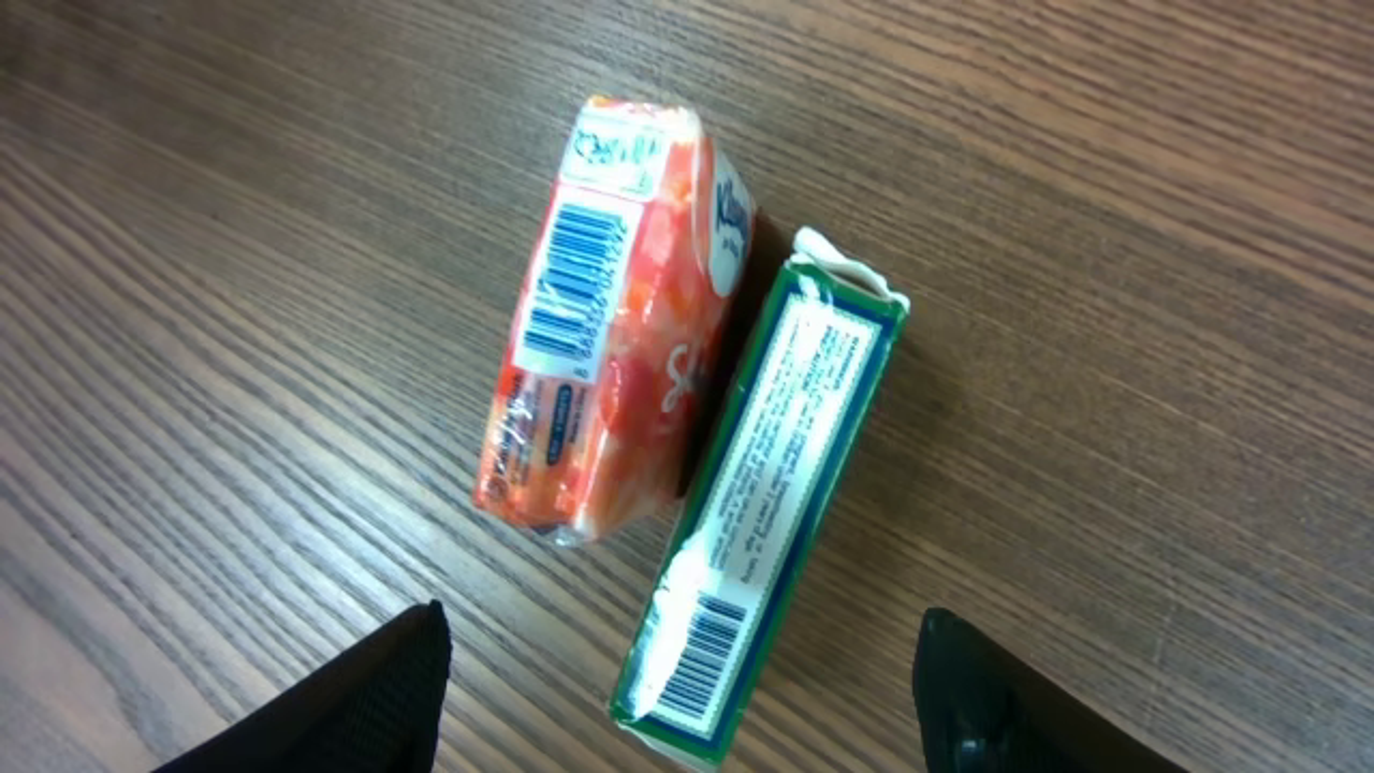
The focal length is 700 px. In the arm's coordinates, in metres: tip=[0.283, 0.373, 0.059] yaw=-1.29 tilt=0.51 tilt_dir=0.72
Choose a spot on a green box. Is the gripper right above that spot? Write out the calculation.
Green box: pixel (765, 505)
Going straight down, the gripper lands at: (723, 578)
Error right in the image ≈ 0.007 m
Error up in the image ≈ 0.014 m
Image right, in the arm's axes = (cos(yaw), sin(yaw)) = (cos(-1.29), sin(-1.29)) = (0.277, -0.961)
Image up, in the arm's axes = (-sin(yaw), cos(yaw)) = (0.961, 0.277)
Move = error right × image right + error up × image up = 0.007 × (0.277, -0.961) + 0.014 × (0.961, 0.277) = (0.015, -0.003) m
New position = tip + move = (0.283, 0.373) + (0.015, -0.003) = (0.298, 0.370) m
Length of the move = √(0.015² + (-0.003)²) = 0.015 m
Lined up (within 0.02 m)? 0.015 < 0.02, so yes
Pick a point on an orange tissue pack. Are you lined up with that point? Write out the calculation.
Orange tissue pack: pixel (612, 323)
Going straight down, the gripper lands at: (723, 578)
Error right in the image ≈ -0.016 m
Error up in the image ≈ 0.045 m
Image right, in the arm's axes = (cos(yaw), sin(yaw)) = (cos(-1.29), sin(-1.29)) = (0.277, -0.961)
Image up, in the arm's axes = (-sin(yaw), cos(yaw)) = (0.961, 0.277)
Move = error right × image right + error up × image up = -0.016 × (0.277, -0.961) + 0.045 × (0.961, 0.277) = (0.039, 0.028) m
New position = tip + move = (0.283, 0.373) + (0.039, 0.028) = (0.322, 0.401) m
Length of the move = √(0.039² + 0.028²) = 0.048 m
Lined up (within 0.02 m)? 0.048 ≥ 0.02, so no
